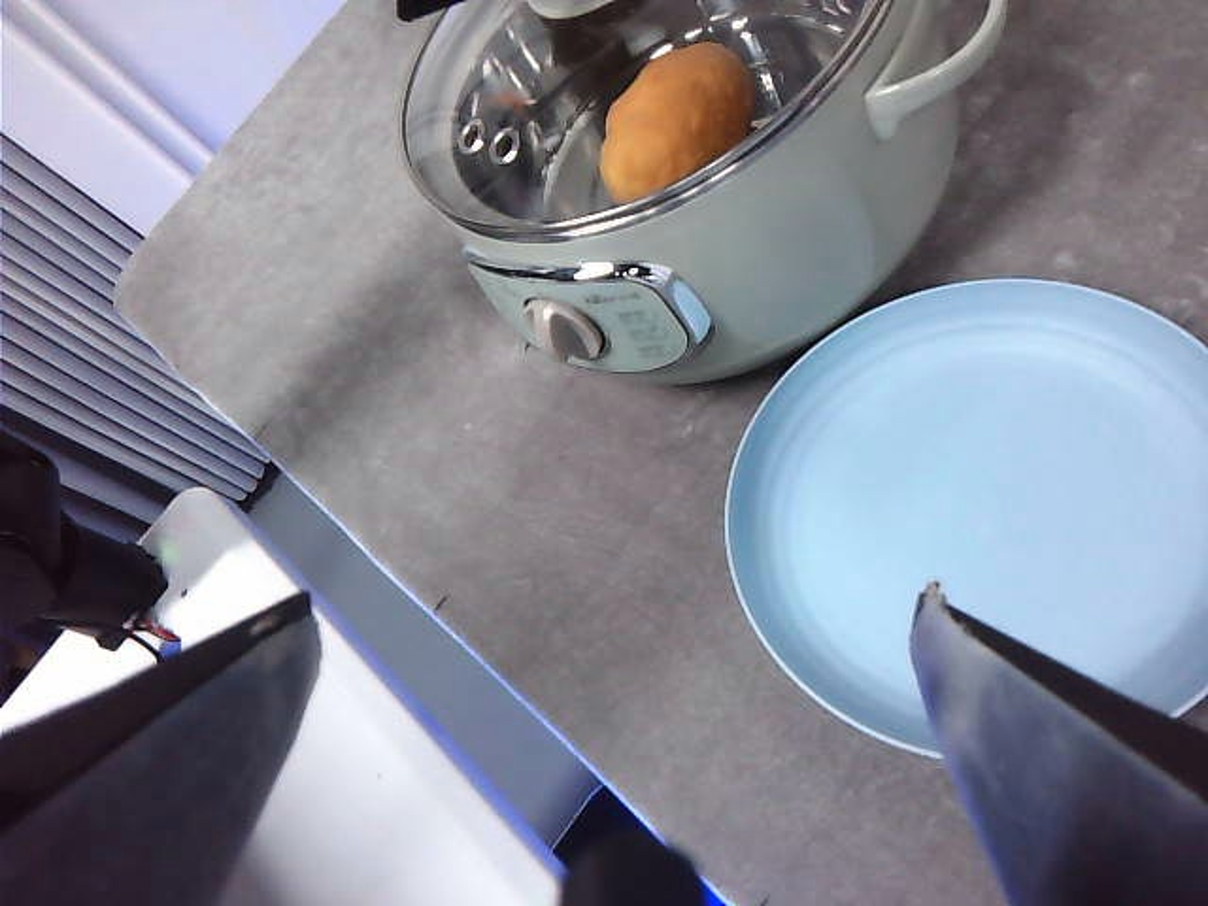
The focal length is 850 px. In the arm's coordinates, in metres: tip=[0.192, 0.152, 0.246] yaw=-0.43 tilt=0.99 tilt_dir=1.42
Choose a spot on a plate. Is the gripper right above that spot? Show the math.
Plate: at (980, 501)
Where the gripper would land: (859, 839)
Error right in the picture: about 0.069 m
Error up in the picture: about 0.122 m
Picture right, in the arm's axes = (cos(yaw), sin(yaw)) = (cos(-0.43), sin(-0.43)) = (0.909, -0.417)
Picture up, in the arm's axes = (-sin(yaw), cos(yaw)) = (0.417, 0.909)
Move = error right * picture right + error up * picture up = 0.069 * (0.909, -0.417) + 0.122 * (0.417, 0.909) = (0.114, 0.082) m
Goal = tip + move = (0.192, 0.152) + (0.114, 0.082) = (0.306, 0.234) m
Distance to move = sqrt(0.114^2 + 0.082^2) = 0.140 m
Lined up (within 0.02 m)? 0.140 >= 0.02, so no
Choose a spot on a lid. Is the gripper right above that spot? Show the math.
Lid: at (565, 95)
Where the gripper would land: (859, 839)
Error right in the picture: about -0.088 m
Error up in the picture: about 0.362 m
Picture right, in the arm's axes = (cos(yaw), sin(yaw)) = (cos(-0.43), sin(-0.43)) = (0.909, -0.417)
Picture up, in the arm's axes = (-sin(yaw), cos(yaw)) = (0.417, 0.909)
Move = error right * picture right + error up * picture up = -0.088 * (0.909, -0.417) + 0.362 * (0.417, 0.909) = (0.071, 0.366) m
Goal = tip + move = (0.192, 0.152) + (0.071, 0.366) = (0.263, 0.518) m
Distance to move = sqrt(0.071^2 + 0.366^2) = 0.373 m
Lined up (within 0.02 m)? 0.373 >= 0.02, so no
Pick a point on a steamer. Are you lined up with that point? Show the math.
Steamer: at (755, 227)
Where the gripper would land: (859, 839)
Error right in the picture: about 0.009 m (measured in the arm's xy plane; from this camera angle, the point appears left of the landing spot)
Error up in the picture: about 0.203 m
Picture right, in the arm's axes = (cos(yaw), sin(yaw)) = (cos(-0.43), sin(-0.43)) = (0.909, -0.417)
Picture up, in the arm's axes = (-sin(yaw), cos(yaw)) = (0.417, 0.909)
Move = error right * picture right + error up * picture up = 0.009 * (0.909, -0.417) + 0.203 * (0.417, 0.909) = (0.093, 0.181) m
Goal = tip + move = (0.192, 0.152) + (0.093, 0.181) = (0.285, 0.333) m
Distance to move = sqrt(0.093^2 + 0.181^2) = 0.203 m
Lined up (within 0.02 m)? 0.203 >= 0.02, so no
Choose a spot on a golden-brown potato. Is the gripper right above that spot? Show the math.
Golden-brown potato: at (674, 117)
Where the gripper would land: (859, 839)
Error right in the picture: about -0.022 m
Error up in the picture: about 0.286 m
Picture right, in the arm's axes = (cos(yaw), sin(yaw)) = (cos(-0.43), sin(-0.43)) = (0.909, -0.417)
Picture up, in the arm's axes = (-sin(yaw), cos(yaw)) = (0.417, 0.909)
Move = error right * picture right + error up * picture up = -0.022 * (0.909, -0.417) + 0.286 * (0.417, 0.909) = (0.099, 0.269) m
Goal = tip + move = (0.192, 0.152) + (0.099, 0.269) = (0.291, 0.421) m
Distance to move = sqrt(0.099^2 + 0.269^2) = 0.287 m
Lined up (within 0.02 m)? 0.287 >= 0.02, so no
